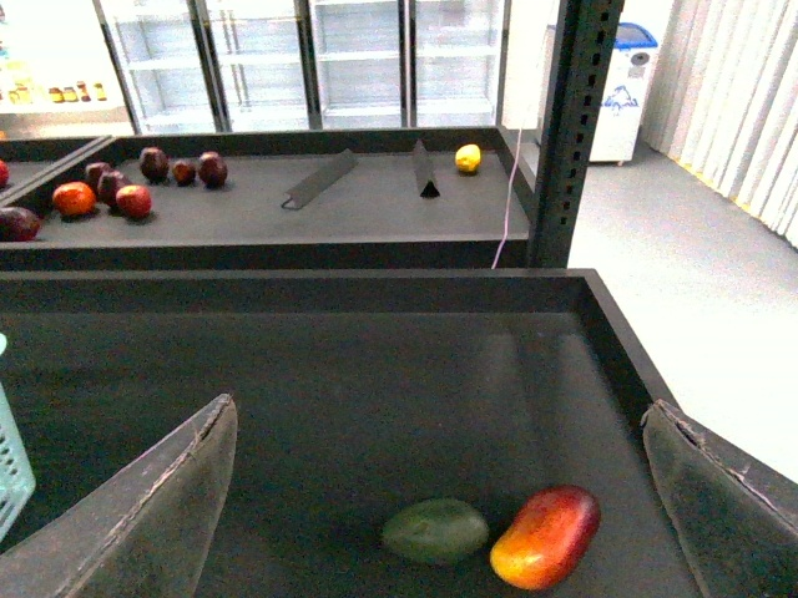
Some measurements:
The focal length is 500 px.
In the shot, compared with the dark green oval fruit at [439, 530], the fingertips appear higher.
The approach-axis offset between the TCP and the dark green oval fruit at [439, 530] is 21 centimeters.
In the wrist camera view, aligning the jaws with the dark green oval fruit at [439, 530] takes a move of 3 centimeters to the right and 34 centimeters down.
